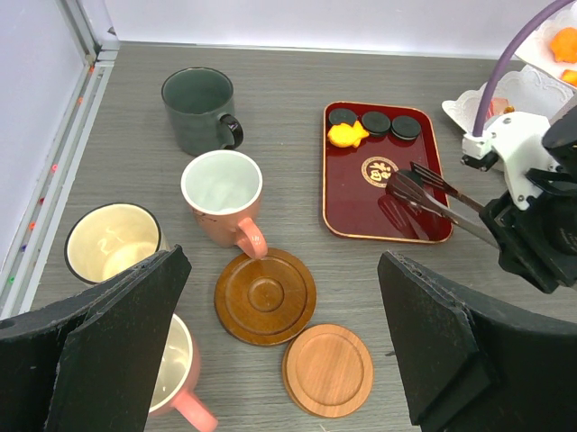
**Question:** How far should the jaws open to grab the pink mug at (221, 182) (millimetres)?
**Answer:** The width across the pink mug at (221, 182) works out to 66 millimetres.

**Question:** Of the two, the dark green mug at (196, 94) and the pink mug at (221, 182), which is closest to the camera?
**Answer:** Of the dark green mug at (196, 94) and the pink mug at (221, 182), the camera is closer to the pink mug.

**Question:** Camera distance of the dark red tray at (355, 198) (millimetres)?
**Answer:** Measured from the camera, the dark red tray at (355, 198) is 478 millimetres away.

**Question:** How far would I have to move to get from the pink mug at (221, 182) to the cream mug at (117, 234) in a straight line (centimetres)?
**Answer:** Measured point to point, the pink mug at (221, 182) and the cream mug at (117, 234) are 12 centimetres apart.

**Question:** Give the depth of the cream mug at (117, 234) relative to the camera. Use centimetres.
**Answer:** In camera coordinates, the cream mug at (117, 234) has a depth of 38 centimetres.

